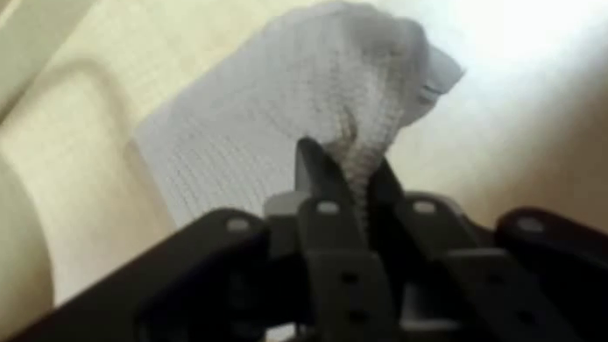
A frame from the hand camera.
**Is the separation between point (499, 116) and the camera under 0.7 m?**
yes

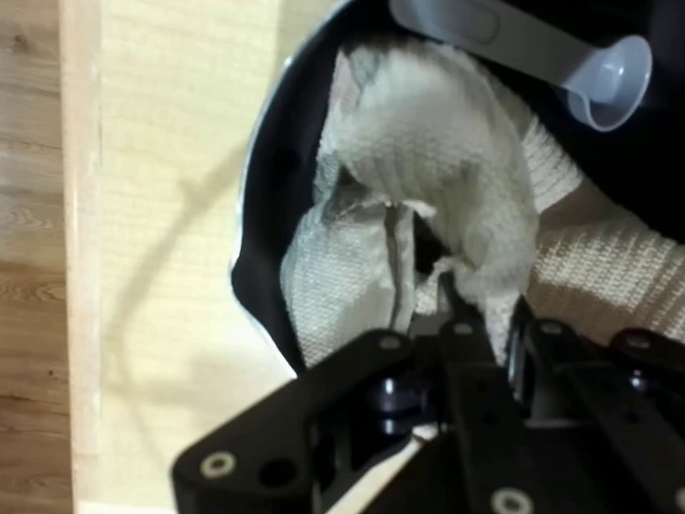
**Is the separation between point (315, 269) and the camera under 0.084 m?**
no

